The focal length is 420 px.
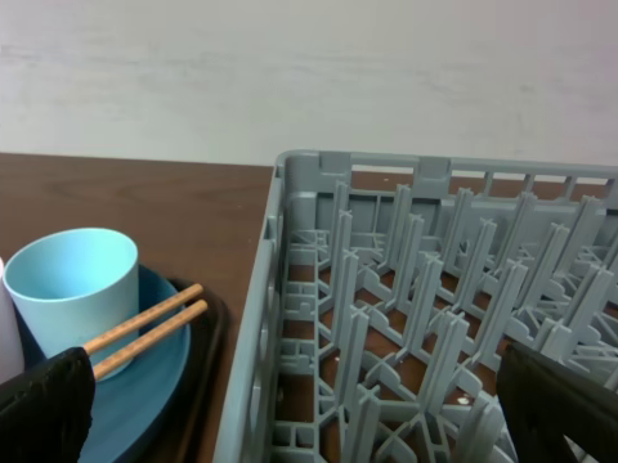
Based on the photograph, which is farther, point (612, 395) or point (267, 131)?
point (267, 131)

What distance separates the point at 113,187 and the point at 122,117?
11.5 cm

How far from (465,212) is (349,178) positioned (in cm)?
11.2

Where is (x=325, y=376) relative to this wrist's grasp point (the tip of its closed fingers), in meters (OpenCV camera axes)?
(0.016, 0.064, 0.190)

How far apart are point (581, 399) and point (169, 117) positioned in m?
0.581

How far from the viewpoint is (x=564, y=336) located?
225 millimetres

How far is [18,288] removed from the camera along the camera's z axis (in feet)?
0.754

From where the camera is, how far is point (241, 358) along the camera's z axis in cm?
17.5

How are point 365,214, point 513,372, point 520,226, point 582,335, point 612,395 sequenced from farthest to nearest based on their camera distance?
point 365,214 > point 520,226 > point 582,335 > point 513,372 > point 612,395

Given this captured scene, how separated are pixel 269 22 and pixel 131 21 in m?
0.174

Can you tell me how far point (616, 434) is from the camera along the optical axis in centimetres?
6.6

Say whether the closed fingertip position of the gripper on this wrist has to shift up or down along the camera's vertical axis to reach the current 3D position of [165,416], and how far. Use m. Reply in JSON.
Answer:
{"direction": "down", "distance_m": 0.064}

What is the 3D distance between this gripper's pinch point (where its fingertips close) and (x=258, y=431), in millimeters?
108

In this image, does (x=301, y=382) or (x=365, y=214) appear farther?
(x=365, y=214)

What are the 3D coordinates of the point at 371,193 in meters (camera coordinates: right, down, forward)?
(0.061, -0.037, 0.414)

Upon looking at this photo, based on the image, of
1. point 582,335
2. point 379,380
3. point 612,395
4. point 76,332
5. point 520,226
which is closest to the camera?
point 612,395

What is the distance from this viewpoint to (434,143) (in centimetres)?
57.7

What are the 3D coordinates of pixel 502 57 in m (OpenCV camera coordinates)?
(0.236, -0.213, 0.520)

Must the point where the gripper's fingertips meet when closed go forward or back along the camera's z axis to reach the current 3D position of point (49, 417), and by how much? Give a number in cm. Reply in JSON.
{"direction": "back", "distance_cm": 1.8}

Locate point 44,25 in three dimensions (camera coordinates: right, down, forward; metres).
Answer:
(-0.339, -0.265, 0.511)

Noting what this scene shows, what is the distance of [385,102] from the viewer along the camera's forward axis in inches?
21.68

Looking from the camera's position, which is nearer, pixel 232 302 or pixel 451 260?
pixel 232 302

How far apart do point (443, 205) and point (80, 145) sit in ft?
1.672

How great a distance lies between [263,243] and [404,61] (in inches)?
14.85

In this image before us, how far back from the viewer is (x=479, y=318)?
1.138ft

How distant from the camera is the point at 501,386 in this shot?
9.8 cm

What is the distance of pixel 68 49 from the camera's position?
52.5 centimetres
